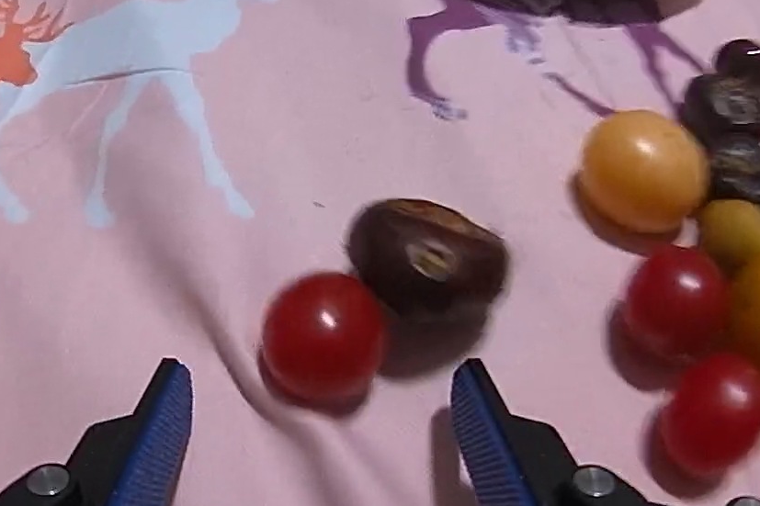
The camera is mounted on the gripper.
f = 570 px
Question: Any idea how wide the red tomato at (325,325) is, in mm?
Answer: About 27 millimeters

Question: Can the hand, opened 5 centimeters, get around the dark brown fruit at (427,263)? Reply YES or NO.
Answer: YES

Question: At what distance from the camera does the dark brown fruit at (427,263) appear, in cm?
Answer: About 12.6 centimeters

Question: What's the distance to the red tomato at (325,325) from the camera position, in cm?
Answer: About 11.9 centimeters

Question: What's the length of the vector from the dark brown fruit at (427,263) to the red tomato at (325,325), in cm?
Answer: About 2.7 centimeters

